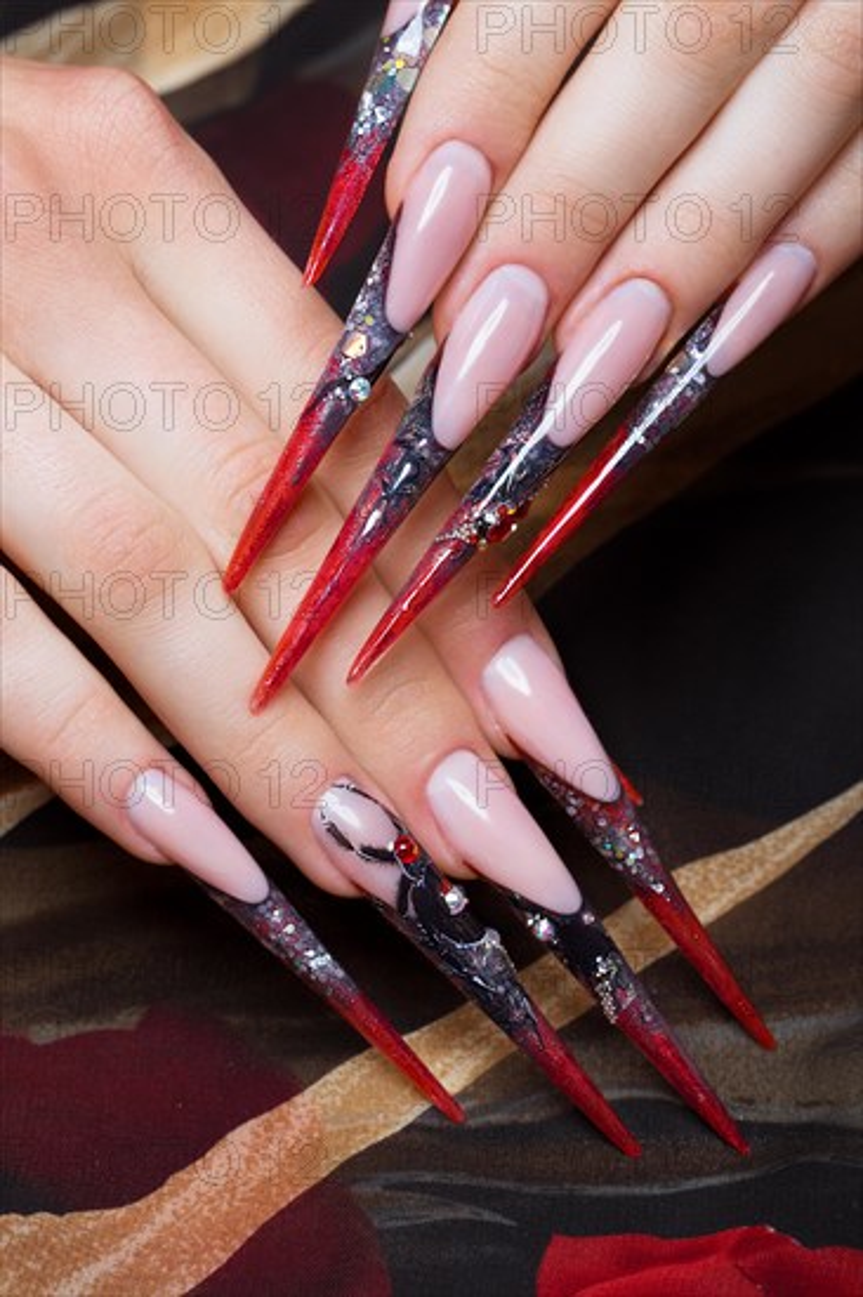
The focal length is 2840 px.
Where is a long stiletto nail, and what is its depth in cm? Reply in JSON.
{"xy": [376, 326], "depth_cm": 35.4}
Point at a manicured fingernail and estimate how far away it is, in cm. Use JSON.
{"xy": [449, 937], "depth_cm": 36.3}
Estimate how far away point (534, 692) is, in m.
0.37
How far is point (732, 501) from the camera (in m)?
0.44
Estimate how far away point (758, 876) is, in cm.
39.7
